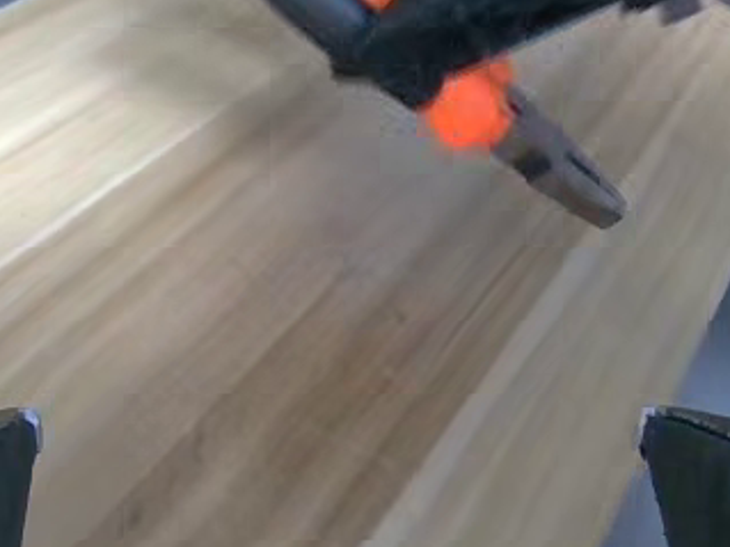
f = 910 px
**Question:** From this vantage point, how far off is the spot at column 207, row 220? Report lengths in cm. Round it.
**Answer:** 30 centimeters

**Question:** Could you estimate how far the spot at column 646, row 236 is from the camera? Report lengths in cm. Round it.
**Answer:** 36 centimeters

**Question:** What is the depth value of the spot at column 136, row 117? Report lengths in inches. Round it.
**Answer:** 13 inches

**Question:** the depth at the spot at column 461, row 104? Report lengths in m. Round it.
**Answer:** 0.25 meters

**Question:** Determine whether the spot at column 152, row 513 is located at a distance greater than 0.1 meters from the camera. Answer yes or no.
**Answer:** yes

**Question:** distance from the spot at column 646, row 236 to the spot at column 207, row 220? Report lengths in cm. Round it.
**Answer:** 17 centimeters

